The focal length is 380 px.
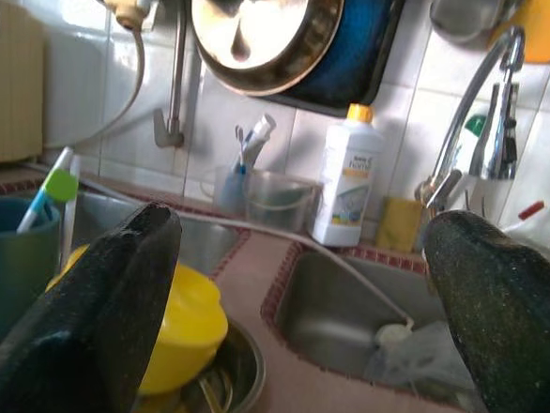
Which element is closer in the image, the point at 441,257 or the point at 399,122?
the point at 441,257

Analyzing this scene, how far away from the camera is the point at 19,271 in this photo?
0.25m

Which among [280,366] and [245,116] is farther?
[245,116]

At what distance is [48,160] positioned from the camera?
782 millimetres

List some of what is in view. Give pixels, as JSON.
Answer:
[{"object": "yellow bowl", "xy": [181, 326]}]

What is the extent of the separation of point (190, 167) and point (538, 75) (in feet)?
2.03

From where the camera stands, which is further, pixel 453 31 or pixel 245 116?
pixel 245 116

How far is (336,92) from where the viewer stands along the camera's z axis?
0.62 metres

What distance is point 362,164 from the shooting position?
593mm

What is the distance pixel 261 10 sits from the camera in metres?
0.58

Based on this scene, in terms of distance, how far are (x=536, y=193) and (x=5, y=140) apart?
3.052ft

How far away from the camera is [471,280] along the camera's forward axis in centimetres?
8.0

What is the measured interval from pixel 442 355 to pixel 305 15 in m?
0.52

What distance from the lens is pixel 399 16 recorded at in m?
0.60

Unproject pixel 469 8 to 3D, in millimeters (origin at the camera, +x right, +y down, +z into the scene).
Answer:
(278, -283, 536)

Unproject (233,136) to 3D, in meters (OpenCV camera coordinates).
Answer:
(-0.080, -0.133, 0.712)

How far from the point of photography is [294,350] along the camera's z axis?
337 millimetres

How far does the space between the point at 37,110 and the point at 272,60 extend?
48.7cm
